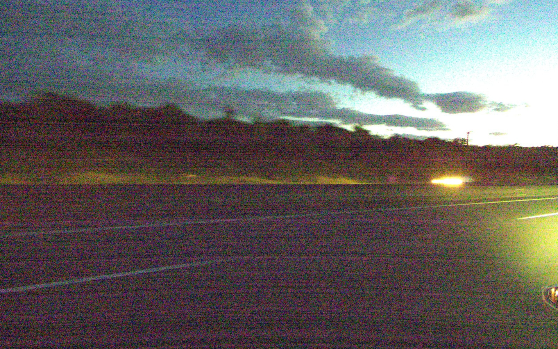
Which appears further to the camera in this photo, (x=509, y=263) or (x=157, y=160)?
(x=157, y=160)

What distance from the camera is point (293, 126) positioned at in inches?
1673

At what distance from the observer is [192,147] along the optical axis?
34.1 meters

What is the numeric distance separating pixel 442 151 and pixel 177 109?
5593cm

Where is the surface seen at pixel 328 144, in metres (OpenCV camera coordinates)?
(7.46, -4.83, 45.10)

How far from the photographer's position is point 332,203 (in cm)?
1265

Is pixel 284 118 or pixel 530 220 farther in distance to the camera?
pixel 284 118

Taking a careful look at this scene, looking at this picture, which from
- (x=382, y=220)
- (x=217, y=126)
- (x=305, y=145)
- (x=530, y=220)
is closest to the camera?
(x=382, y=220)

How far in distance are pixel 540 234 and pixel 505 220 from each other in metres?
2.45

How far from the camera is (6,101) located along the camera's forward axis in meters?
28.0

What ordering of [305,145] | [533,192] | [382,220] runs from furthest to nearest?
[305,145], [533,192], [382,220]

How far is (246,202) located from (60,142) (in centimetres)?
2645

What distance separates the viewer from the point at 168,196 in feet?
30.6

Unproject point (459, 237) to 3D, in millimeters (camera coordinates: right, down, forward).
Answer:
(4417, 1443, 7087)

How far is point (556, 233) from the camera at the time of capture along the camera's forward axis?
7.83 metres

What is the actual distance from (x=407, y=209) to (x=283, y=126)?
1224 inches

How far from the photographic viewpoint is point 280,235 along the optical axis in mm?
6760

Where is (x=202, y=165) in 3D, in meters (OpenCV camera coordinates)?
(-8.88, -1.24, 32.28)

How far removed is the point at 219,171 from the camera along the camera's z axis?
3220cm

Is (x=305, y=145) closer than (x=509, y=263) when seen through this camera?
No

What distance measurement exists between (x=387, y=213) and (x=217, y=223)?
21.3 ft

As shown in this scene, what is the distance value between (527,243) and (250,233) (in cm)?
636

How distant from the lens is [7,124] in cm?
2741
